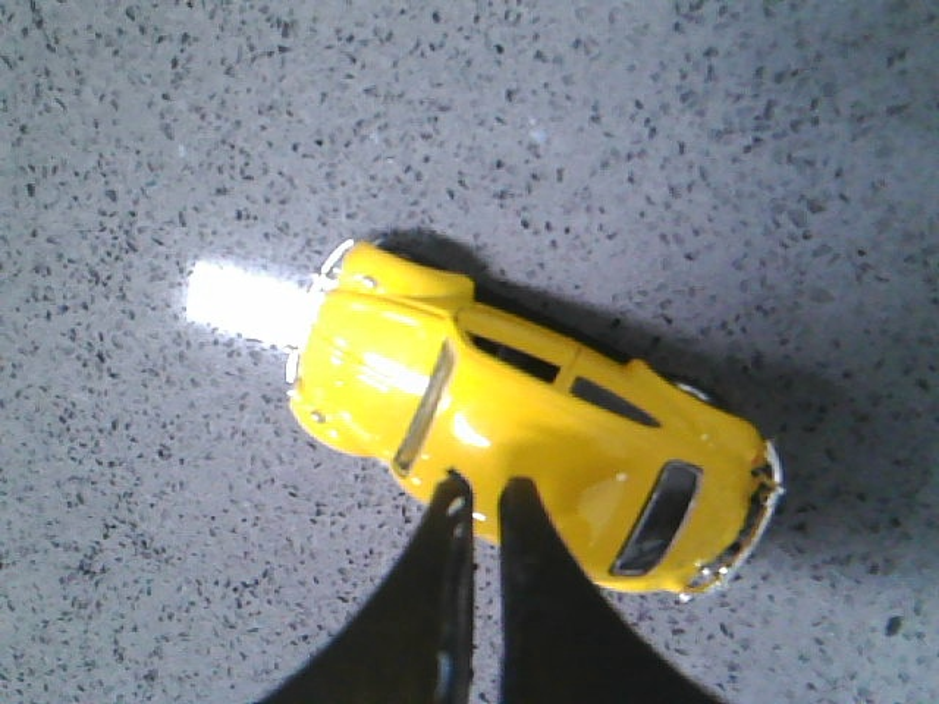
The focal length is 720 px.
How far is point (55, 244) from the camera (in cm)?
19.7
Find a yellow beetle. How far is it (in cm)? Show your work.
Location: (418, 377)
Endpoints: (310, 328), (756, 542)
Apparent size = √((756 − 310)² + (542 − 328)²) = 495 px
Physical size ≈ 10.4 cm
Depth = focal length × physical size ÷ apparent size = 720 × 10.4 ÷ 495 = 15.1 cm
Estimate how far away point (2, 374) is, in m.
0.20
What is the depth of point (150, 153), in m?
0.19
